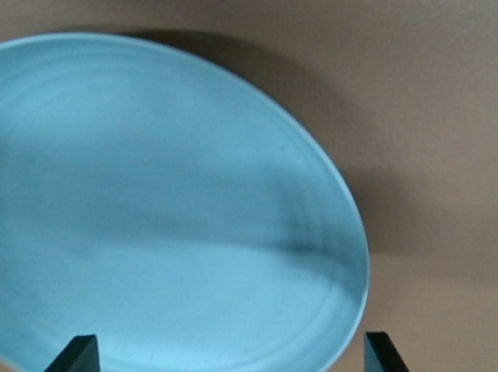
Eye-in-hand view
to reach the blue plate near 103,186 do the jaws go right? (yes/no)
no

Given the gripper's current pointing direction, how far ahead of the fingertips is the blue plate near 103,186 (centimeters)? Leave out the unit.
3.4

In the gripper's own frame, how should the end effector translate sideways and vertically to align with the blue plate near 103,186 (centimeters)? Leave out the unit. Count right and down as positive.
(-5.7, -5.2)

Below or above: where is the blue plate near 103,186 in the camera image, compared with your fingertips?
above

